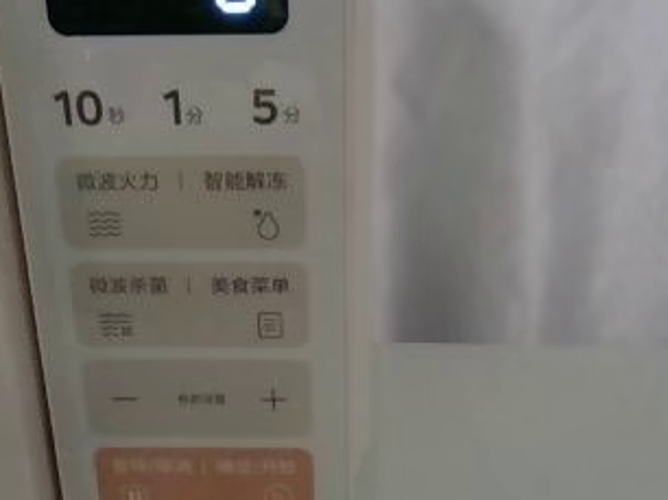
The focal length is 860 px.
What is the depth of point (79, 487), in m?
0.234
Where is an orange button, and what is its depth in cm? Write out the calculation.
Position in the image: (142, 481)
Opposite edges: (99, 483), (313, 483)
Size in pixels = 313 − 99 = 214 px
Real size ≈ 5.8 cm
Depth = focal length × real size ÷ size in pixels = 860 × 5.8 ÷ 214 = 23.3 cm
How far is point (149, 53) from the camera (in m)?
0.189
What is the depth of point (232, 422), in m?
0.225
